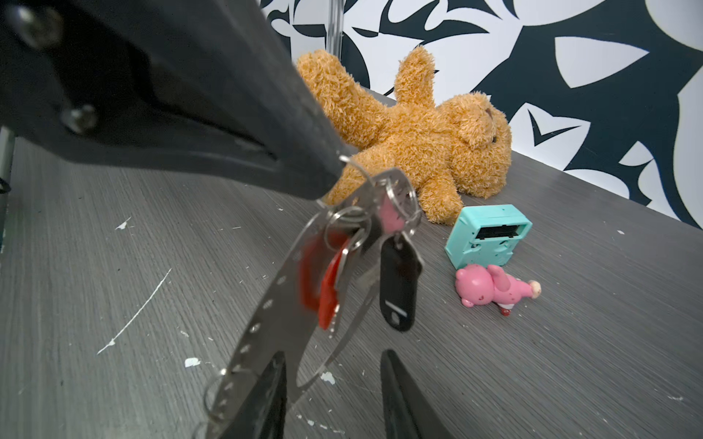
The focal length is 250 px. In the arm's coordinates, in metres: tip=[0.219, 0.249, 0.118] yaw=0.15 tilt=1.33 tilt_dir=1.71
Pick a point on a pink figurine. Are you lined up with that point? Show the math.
Pink figurine: pixel (484, 285)
Where the gripper would land if it went straight down: (327, 433)
Gap right in the picture ≈ 0.138 m
Gap up in the picture ≈ 0.092 m
Picture right, in the arm's axes = (cos(yaw), sin(yaw)) = (cos(0.15), sin(0.15)) = (0.989, 0.149)
Picture up, in the arm's axes = (-sin(yaw), cos(yaw)) = (-0.149, 0.989)
Move = gap right × picture right + gap up × picture up = 0.138 × (0.989, 0.149) + 0.092 × (-0.149, 0.989) = (0.123, 0.112) m
Target = tip + move = (0.219, 0.249) + (0.123, 0.112) = (0.342, 0.361) m
Distance to move = √(0.123² + 0.112²) = 0.166 m
Lined up (within 0.02 m)? 0.166 ≥ 0.02, so no
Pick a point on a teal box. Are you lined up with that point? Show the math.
Teal box: pixel (489, 229)
Where the gripper would land if it went straight down: (327, 433)
Gap right in the picture ≈ 0.160 m
Gap up in the picture ≈ 0.145 m
Picture right, in the arm's axes = (cos(yaw), sin(yaw)) = (cos(0.15), sin(0.15)) = (0.989, 0.149)
Picture up, in the arm's axes = (-sin(yaw), cos(yaw)) = (-0.149, 0.989)
Move = gap right × picture right + gap up × picture up = 0.160 × (0.989, 0.149) + 0.145 × (-0.149, 0.989) = (0.137, 0.167) m
Target = tip + move = (0.219, 0.249) + (0.137, 0.167) = (0.356, 0.416) m
Distance to move = √(0.137² + 0.167²) = 0.216 m
Lined up (within 0.02 m)? 0.216 ≥ 0.02, so no
